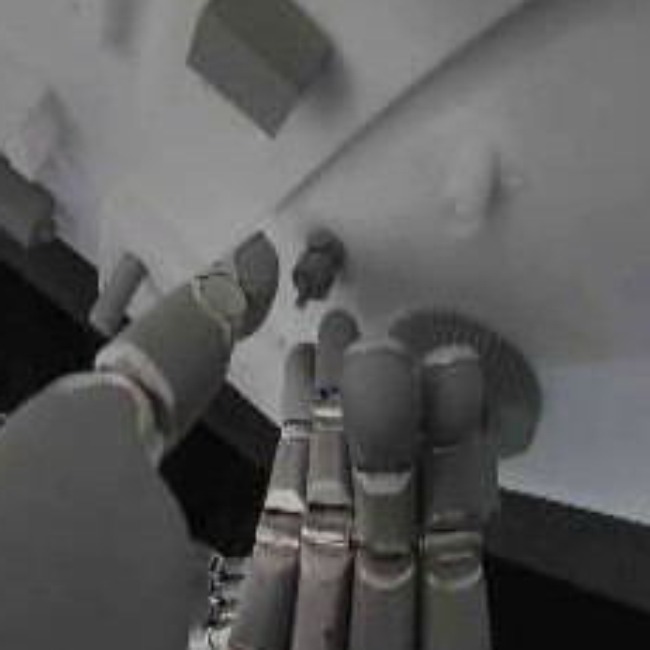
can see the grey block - Yes
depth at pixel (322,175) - 11.2 cm
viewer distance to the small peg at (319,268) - 12.5 cm
